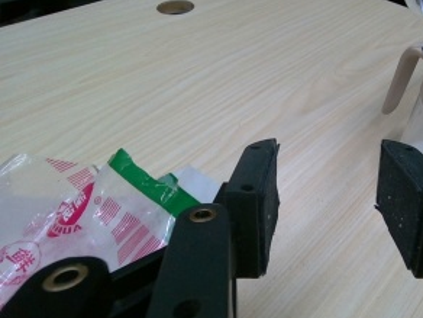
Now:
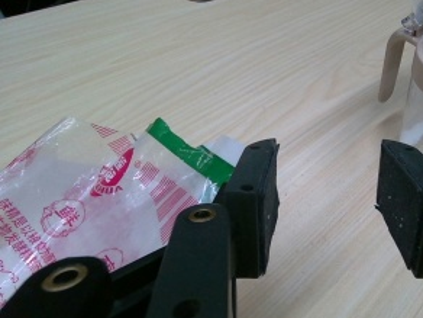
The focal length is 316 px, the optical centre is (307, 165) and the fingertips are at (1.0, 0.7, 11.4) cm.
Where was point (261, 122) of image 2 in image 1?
[236, 141]
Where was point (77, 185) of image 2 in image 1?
[33, 224]
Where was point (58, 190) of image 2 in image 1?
[11, 233]
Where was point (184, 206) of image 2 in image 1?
[146, 248]
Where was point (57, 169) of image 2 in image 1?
[10, 209]
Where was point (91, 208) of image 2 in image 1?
[48, 250]
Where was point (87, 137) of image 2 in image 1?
[42, 172]
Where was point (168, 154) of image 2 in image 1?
[131, 189]
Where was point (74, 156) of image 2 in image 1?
[29, 193]
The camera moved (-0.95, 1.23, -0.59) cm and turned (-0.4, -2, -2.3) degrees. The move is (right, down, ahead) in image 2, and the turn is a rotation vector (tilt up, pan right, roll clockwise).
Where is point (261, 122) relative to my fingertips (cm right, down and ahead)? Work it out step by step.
Same point in image 1: (236, 141)
Lens distortion: small
With the camera's turn undone = (236, 141) rotated by (0.4, 2, 2.3) degrees = (249, 136)
Shift in y = 136 - 122 = 14 px
Pixels from centre = 136 - 165 = -29 px
Depth = (focal length · move down - pixels from centre · move ahead) / shift = (316 · 1.23 - (-29) · (-0.59)) / 14 = (388.68 - 17.11) / 14 = 371.57 / 14 = 26.5 cm
Right of the camera = (x - centre x) · depth / focal length = (261 - 307) · 26.5 / 316 = -3.9 cm
Down from the camera = (y - centre y) · depth / focal length = (122 - 165) · 26.5 / 316 = -3.6 cm
Offset = (right, down, depth) - fingertips = (-3.9, -3.6, 26.5) - (1.0, 0.7, 11.4) = (-4.9, -4.3, 15.1) cm
Would closing now pinch that exact spot? no
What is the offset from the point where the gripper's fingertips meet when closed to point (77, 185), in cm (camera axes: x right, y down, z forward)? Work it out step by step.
Same point in image 1: (33, 224)
Lens distortion: small
With the camera's turn undone = (33, 224) rotated by (0.4, 2, 2.3) degrees = (50, 210)
Shift in x = 50 - 77 = -27 px
Pixels from centre = 50 - 307 = -257 px
Depth = (focal length · move right - pixels from centre · move ahead) / shift = (316 · (-0.95) - (-257) · (-0.59)) / (-27) = (-300.2 - 151.63) / (-27) = -451.83 / (-27) = 16.7 cm
Right of the camera ≈ -12.3 cm
Down from the camera ≈ 1.0 cm
Offset = (right, down, depth) - fingertips = (-12.3, 1.0, 16.7) - (1.0, 0.7, 11.4) = (-13.3, 0.3, 5.3) cm
Would closing now pinch that exact spot? no
